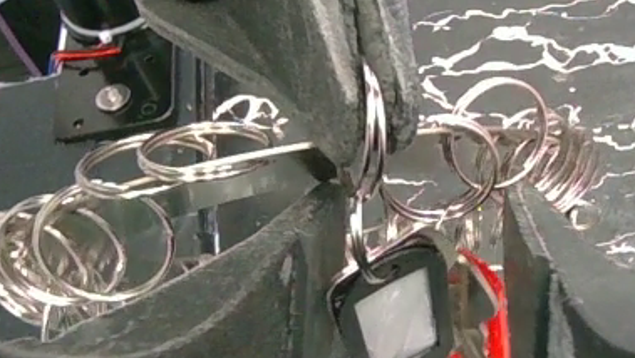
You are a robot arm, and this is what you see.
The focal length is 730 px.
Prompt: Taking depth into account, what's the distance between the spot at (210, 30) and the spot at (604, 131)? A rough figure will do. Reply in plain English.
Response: 287 mm

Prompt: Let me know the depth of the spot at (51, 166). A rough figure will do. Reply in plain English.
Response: Roughly 445 mm from the viewpoint.

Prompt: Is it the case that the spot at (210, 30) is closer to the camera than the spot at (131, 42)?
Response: yes

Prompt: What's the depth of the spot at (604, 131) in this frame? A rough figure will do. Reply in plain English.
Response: Roughly 384 mm from the viewpoint.

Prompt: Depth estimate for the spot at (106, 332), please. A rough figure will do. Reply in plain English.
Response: It's roughly 82 mm from the lens.

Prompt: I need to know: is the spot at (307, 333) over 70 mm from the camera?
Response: yes

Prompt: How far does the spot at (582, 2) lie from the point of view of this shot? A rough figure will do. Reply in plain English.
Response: Approximately 437 mm.

